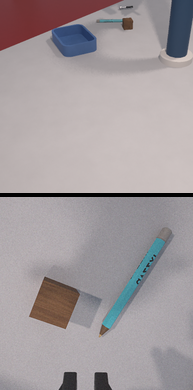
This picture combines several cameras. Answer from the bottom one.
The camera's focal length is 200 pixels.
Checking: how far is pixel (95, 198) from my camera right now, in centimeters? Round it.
18
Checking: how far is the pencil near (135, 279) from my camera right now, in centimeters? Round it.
19
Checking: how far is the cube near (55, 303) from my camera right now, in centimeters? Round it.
16
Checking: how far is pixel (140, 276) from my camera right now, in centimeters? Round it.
19
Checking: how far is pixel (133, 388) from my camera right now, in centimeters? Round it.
22
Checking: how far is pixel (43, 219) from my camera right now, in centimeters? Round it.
17
